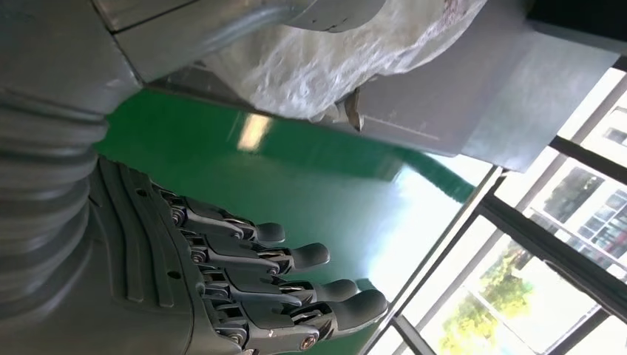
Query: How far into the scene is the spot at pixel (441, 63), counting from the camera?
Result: 27.7 cm
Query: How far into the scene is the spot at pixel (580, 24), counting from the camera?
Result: 25.9 cm
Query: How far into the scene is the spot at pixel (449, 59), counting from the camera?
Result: 27.9 cm
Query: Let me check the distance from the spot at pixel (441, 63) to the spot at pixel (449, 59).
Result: 0.9 cm
